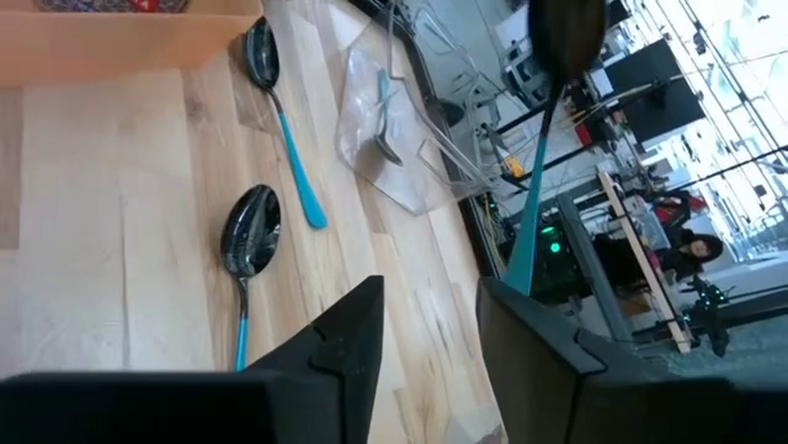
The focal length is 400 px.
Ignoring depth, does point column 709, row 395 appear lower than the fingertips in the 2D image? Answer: Yep.
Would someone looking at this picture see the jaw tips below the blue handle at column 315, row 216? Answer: Yep.
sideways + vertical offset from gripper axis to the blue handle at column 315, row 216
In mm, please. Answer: It's 80 millimeters to the left and 61 millimeters down in the gripper's frame.
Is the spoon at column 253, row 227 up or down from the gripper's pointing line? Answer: In the gripper's own frame, the vertical direction toward the spoon at column 253, row 227 is down.
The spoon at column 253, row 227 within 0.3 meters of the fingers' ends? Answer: yep
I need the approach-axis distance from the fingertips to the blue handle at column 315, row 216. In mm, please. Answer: Estimated 237 millimeters.
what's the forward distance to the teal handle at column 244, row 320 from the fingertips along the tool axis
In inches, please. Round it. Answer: Close to 5 inches.
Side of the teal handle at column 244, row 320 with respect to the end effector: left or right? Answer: For the teal handle at column 244, row 320, it's left.
